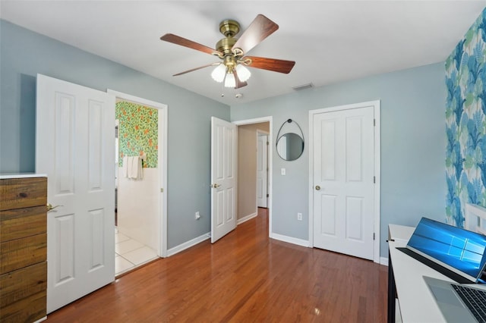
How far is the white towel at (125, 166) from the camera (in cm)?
347.1
